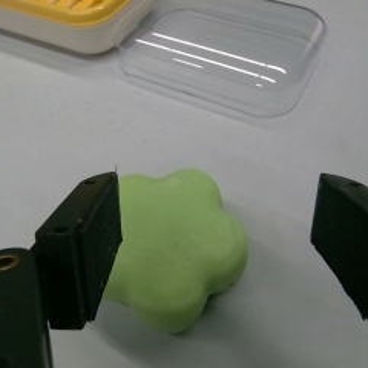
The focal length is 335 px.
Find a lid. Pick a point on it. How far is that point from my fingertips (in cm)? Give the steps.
Where the fingertips would meet: at (214, 203), depth ≈ 11.2 cm
Lid: at (224, 58), depth ≈ 23.8 cm
Ahead = object depth - fingertip depth = 23.8 - 11.2 = 12.6 cm
Right of the fingertips ≈ 1.7 cm
Down from the fingertips ≈ -9.6 cm
Distance = √(ahead² + right² + down²) = √(12.6² + 1.7² + (-9.6)²) = 15.9 cm
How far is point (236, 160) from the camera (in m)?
0.19
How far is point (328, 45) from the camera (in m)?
0.24
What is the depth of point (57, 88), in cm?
22.8
